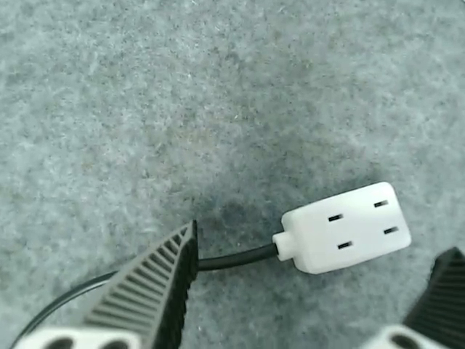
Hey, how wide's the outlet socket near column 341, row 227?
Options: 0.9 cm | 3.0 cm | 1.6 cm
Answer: 3.0 cm
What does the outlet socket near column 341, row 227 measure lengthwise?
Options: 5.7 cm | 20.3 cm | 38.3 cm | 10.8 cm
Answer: 5.7 cm
